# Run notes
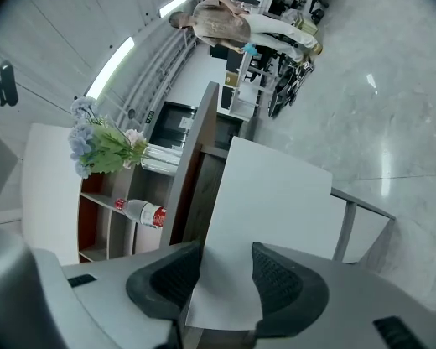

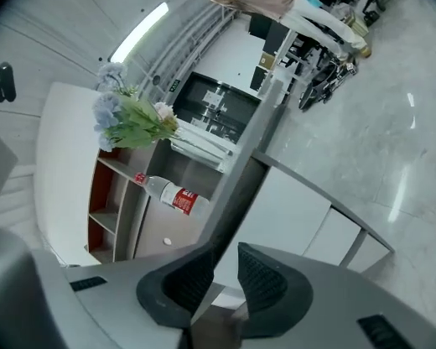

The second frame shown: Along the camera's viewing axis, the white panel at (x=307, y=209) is 5.7 inches out.
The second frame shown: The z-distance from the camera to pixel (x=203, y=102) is 122.9 inches.
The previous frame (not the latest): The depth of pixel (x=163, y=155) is 11.2 inches.
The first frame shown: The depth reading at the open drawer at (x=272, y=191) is 3.9 inches.
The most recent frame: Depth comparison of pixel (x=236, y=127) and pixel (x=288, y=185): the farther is pixel (x=236, y=127).
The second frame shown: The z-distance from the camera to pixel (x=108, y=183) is 23.0 inches.
